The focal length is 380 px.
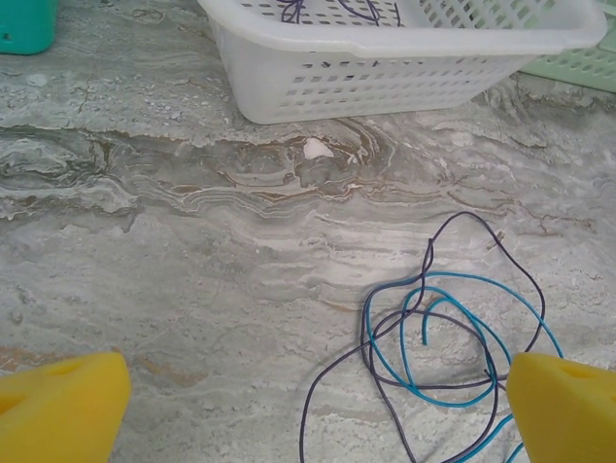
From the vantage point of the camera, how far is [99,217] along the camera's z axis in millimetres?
209

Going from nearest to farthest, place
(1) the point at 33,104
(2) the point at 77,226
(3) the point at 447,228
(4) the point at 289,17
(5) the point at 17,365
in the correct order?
(5) the point at 17,365, (2) the point at 77,226, (1) the point at 33,104, (3) the point at 447,228, (4) the point at 289,17

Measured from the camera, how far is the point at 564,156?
1.134ft

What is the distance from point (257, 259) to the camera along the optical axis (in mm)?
224

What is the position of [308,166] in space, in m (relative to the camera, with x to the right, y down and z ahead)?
(0.000, -0.044, 0.261)

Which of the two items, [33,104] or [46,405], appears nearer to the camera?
[46,405]

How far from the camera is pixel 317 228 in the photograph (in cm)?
24.3

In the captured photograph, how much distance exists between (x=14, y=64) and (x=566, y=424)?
313mm

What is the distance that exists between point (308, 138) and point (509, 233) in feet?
0.550

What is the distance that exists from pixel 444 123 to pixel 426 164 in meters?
0.053

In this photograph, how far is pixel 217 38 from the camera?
0.242 metres

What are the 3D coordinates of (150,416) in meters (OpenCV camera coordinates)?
(-0.074, 0.086, 0.177)

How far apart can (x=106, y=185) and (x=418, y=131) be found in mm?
229

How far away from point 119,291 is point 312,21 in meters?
0.258

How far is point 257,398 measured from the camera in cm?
19.2

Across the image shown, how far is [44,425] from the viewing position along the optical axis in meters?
0.067

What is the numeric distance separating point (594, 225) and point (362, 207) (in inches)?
8.40

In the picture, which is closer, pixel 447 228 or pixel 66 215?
pixel 66 215

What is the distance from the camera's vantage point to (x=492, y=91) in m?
0.356

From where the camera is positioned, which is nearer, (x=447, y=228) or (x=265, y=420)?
(x=265, y=420)

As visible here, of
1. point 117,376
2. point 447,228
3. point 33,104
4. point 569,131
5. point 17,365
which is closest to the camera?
point 117,376

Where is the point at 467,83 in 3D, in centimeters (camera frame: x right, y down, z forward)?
(11.4, -10.6, 27.0)

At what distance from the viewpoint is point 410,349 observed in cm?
22.6
